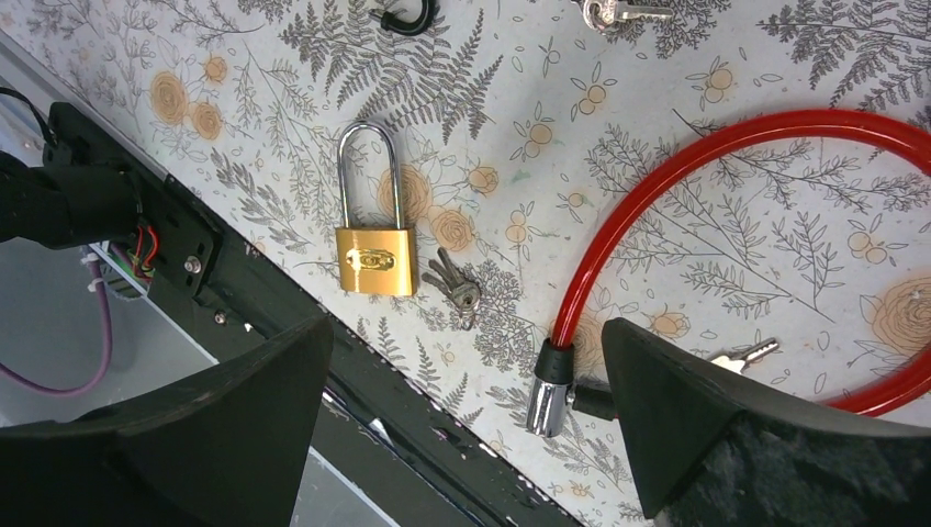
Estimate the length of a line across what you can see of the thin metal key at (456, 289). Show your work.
True size ≈ 4.5 cm
Edge pixels: (433, 260), (475, 313)
Size in pixels = √((475 − 433)² + (313 − 260)²) = 68 px
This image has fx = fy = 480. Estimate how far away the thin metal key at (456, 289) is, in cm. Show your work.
Depth = focal length × true size / size in pixels = 480 × 4.5 / 68 = 31.8 cm
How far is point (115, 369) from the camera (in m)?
0.48
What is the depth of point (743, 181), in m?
0.24
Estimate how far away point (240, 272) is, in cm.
38.5
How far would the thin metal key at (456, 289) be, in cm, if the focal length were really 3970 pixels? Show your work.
Depth = focal length × true size / size in pixels = 3970 × 4.5 / 68 = 262.7 cm
